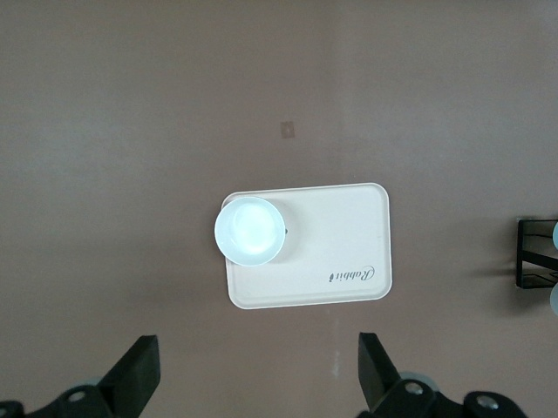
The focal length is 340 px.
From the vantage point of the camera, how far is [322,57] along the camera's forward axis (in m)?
0.60

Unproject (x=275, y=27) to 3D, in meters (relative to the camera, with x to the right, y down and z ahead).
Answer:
(-0.012, -0.328, 0.593)

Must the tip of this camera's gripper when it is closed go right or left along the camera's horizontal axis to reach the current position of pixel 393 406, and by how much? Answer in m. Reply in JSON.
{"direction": "right", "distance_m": 0.042}

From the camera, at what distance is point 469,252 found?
24.97 inches

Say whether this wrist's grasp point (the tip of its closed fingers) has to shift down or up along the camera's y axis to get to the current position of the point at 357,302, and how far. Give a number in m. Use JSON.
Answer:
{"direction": "down", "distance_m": 0.108}

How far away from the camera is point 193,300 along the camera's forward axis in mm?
634

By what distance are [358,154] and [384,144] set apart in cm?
5.1

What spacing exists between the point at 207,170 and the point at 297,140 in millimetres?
173

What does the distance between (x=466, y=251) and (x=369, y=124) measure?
0.30 metres

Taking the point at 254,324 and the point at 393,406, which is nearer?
the point at 393,406

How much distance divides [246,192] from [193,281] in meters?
0.19

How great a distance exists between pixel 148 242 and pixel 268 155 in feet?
0.90

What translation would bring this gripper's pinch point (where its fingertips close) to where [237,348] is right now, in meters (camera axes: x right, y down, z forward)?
(-0.074, 0.198, 0.480)

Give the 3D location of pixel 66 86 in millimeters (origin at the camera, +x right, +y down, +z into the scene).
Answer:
(-383, -225, 597)

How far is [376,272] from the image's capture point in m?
0.63

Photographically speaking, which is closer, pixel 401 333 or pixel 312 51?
pixel 312 51

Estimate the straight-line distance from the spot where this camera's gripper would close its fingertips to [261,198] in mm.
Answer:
417

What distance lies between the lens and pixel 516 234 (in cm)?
63.2

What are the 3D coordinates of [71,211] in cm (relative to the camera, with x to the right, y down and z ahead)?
(-38.6, -0.3, 61.7)

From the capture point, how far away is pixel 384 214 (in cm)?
62.3

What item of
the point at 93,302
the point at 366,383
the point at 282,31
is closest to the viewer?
the point at 366,383

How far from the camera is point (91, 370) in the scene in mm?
644

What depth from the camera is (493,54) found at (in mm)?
602

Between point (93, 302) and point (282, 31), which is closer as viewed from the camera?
point (282, 31)

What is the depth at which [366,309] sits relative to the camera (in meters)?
0.64

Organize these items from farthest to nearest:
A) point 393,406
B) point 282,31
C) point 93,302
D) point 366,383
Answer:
1. point 93,302
2. point 282,31
3. point 366,383
4. point 393,406

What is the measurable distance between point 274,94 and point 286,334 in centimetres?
44.7
